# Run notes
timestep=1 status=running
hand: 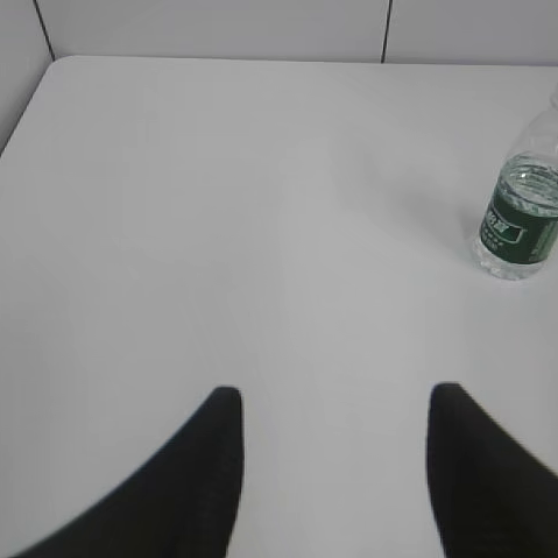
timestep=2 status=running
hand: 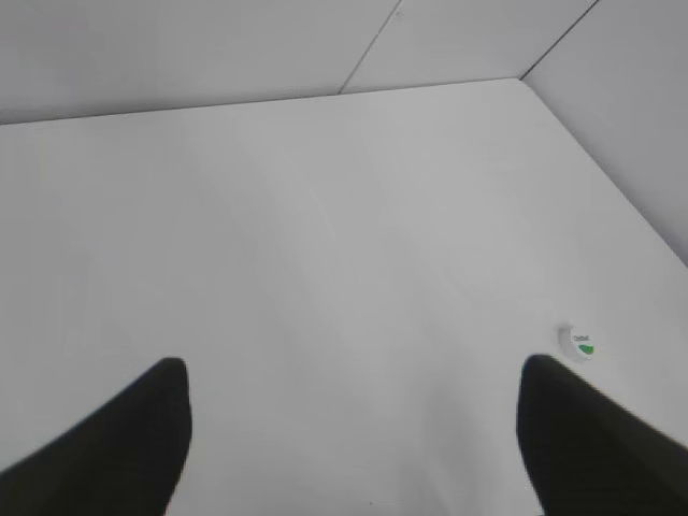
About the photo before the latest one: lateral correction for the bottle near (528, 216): right
